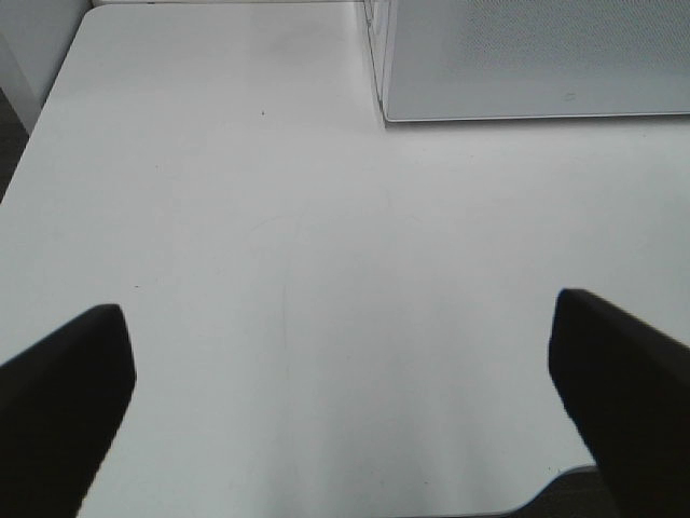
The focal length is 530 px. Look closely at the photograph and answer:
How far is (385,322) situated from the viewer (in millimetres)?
398

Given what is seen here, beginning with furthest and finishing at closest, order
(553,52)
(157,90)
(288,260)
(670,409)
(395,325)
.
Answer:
1. (157,90)
2. (553,52)
3. (288,260)
4. (395,325)
5. (670,409)

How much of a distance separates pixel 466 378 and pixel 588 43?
30.5 centimetres

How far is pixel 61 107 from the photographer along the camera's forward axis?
55.0cm

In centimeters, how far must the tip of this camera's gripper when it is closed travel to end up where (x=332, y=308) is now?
28.5

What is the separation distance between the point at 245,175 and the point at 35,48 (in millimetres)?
266

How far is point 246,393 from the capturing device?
363 millimetres

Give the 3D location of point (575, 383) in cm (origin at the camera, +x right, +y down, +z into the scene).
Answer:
(5.0, 3.2, 11.5)

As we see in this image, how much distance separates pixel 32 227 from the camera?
17.79 inches

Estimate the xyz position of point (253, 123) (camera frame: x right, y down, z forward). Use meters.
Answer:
(-0.090, -0.113, 0.537)

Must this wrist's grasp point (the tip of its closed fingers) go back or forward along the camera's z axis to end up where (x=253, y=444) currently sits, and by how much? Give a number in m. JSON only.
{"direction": "forward", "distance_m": 0.222}

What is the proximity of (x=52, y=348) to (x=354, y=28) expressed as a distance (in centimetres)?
61.5

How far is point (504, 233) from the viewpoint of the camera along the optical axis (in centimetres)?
45.1

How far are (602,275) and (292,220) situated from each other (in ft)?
0.836

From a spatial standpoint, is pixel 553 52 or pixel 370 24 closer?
pixel 553 52

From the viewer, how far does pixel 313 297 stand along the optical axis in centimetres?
41.1

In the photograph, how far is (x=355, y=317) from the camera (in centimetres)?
40.0

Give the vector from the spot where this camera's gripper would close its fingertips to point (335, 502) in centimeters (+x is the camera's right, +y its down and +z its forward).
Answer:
(-0.4, 12.9, 20.1)

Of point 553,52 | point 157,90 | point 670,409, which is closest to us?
point 670,409

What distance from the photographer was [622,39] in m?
0.459

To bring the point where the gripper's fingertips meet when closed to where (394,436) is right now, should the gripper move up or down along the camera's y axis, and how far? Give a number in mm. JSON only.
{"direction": "down", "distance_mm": 98}

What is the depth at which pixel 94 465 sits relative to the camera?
10.4cm

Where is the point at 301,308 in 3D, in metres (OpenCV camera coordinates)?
(-0.032, 0.055, 0.405)

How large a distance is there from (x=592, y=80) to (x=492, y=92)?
0.090 meters

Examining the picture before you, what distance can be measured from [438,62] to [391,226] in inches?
5.87

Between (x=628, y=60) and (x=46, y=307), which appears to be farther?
(x=628, y=60)
